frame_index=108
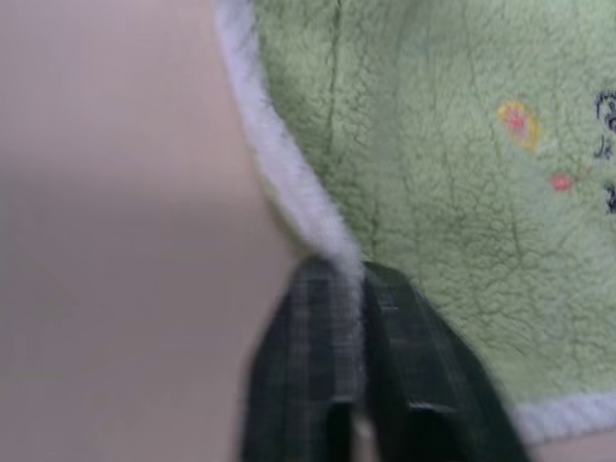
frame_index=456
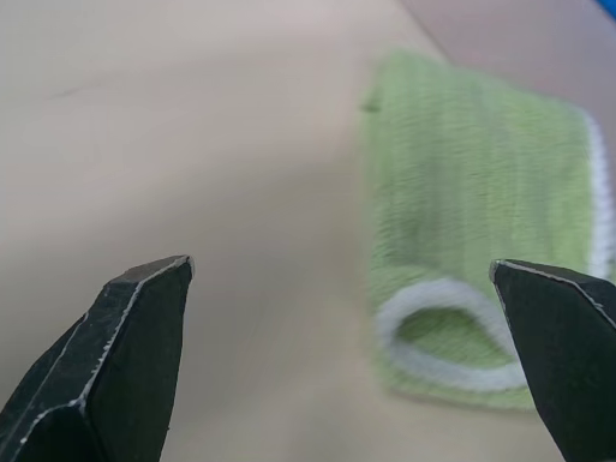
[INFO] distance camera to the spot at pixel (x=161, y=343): 3.2 inches
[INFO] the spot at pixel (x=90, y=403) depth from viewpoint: 2.3 inches
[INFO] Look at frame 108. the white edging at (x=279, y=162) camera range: 3.8 inches
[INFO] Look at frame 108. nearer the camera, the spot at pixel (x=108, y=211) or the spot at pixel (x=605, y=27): the spot at pixel (x=108, y=211)
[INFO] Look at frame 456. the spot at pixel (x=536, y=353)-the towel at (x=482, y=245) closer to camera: the spot at pixel (x=536, y=353)
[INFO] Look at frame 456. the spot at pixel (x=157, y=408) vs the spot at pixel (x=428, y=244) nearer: the spot at pixel (x=157, y=408)
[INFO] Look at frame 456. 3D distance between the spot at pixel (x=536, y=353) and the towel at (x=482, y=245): 4.4 inches
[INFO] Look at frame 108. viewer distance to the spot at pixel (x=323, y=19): 3.9 inches
